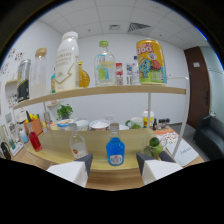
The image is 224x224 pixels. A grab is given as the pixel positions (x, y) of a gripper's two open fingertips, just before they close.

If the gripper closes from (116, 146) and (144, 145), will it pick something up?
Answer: No

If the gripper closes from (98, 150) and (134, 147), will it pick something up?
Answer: No

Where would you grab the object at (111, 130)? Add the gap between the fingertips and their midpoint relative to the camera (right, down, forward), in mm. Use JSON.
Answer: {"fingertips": [[103, 139], [126, 138]], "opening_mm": 46, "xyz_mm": [6, 53, 167]}

